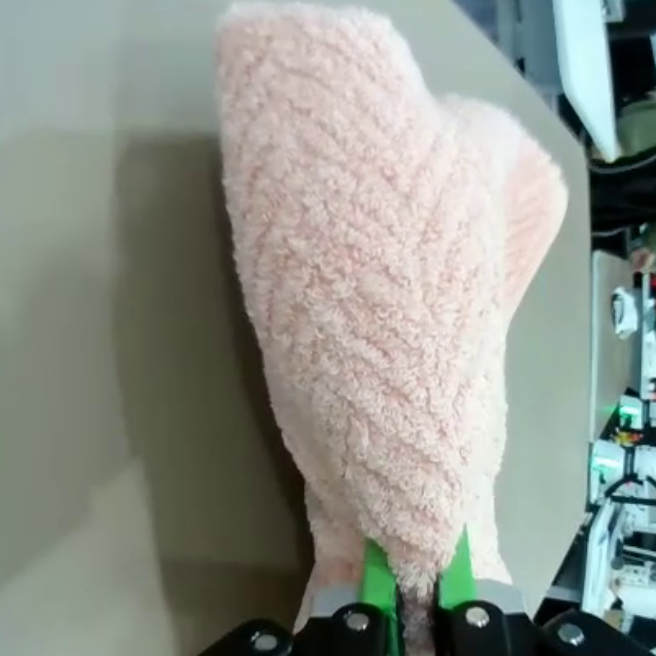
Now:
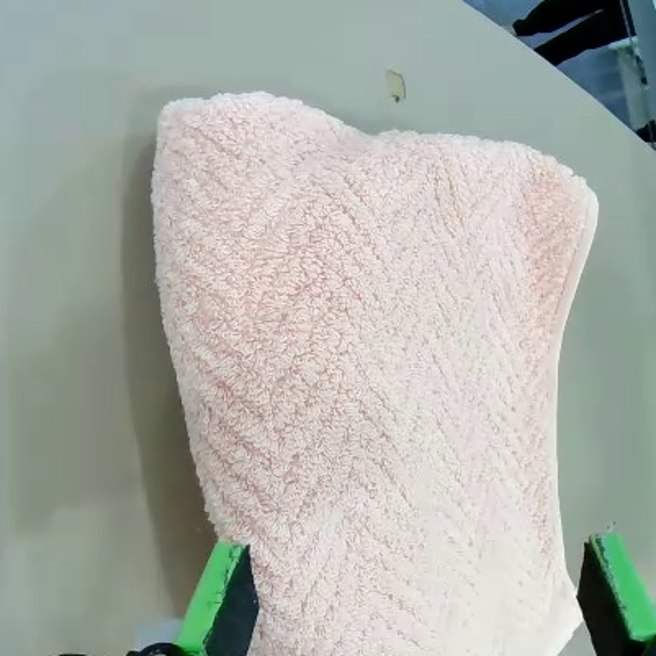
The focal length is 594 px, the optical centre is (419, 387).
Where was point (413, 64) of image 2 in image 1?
out of view
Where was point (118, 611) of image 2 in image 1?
out of view
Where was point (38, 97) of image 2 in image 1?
out of view
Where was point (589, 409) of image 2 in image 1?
hidden
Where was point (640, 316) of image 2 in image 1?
hidden
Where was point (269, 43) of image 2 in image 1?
out of view
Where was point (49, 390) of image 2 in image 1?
out of view
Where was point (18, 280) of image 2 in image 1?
out of view
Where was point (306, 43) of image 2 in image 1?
out of view
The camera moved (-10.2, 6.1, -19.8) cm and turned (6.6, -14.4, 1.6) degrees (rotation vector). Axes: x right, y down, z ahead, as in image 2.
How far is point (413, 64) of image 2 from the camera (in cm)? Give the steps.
Same point in image 1: out of view, so can't triangulate
Depth ≈ 30.6 cm
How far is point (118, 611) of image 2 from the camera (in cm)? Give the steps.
Same point in image 1: out of view, so can't triangulate
Depth ≈ 17.4 cm
